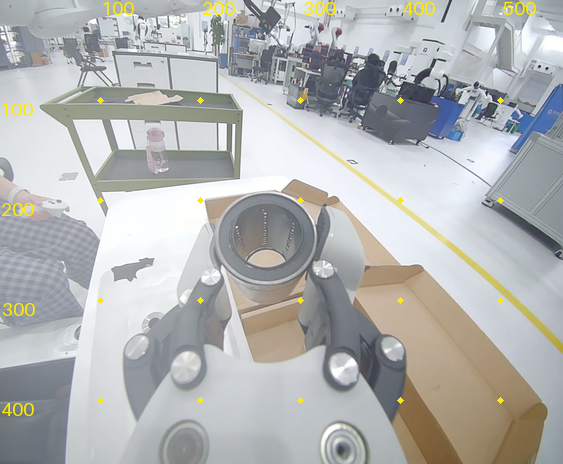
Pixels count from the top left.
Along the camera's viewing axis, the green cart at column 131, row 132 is 178 centimetres out.
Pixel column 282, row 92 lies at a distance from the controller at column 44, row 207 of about 538 centimetres.
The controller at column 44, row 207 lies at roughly 58 centimetres from the camera.
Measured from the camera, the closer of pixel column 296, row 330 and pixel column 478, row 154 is pixel column 296, row 330.
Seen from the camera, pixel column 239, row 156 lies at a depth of 96 centimetres.
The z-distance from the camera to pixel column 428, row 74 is 259 centimetres.
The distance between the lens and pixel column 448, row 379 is 31 centimetres.
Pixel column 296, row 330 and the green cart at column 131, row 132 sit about 214 centimetres from each other.
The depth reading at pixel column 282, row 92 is 491 centimetres.
